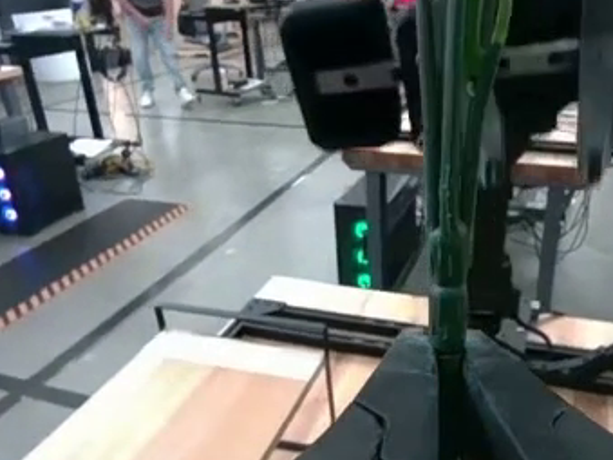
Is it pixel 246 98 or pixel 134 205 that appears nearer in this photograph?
pixel 134 205

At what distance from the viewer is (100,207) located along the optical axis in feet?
12.957

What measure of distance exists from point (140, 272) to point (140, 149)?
1.848 metres

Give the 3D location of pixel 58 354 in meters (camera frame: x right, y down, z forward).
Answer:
(-0.967, 0.495, 2.463)

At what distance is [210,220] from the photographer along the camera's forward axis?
3626 millimetres

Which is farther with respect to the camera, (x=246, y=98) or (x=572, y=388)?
(x=246, y=98)

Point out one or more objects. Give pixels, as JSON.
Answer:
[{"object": "person", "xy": [145, 4]}]

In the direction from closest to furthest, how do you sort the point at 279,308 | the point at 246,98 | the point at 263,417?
the point at 263,417 < the point at 279,308 < the point at 246,98

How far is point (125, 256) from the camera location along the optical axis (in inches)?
128.42

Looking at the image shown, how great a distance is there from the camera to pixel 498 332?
0.766 metres

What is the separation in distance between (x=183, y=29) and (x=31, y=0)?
6.950ft

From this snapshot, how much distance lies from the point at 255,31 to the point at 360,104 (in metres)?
5.975

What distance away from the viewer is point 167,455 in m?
0.509

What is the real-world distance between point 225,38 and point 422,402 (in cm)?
646.3

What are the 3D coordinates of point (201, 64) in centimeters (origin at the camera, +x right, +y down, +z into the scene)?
(-104.5, -169.4, 634.0)

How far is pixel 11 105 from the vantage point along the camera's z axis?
3898mm

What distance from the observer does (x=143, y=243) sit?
3.392 m

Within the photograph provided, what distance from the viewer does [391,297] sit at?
0.987 m
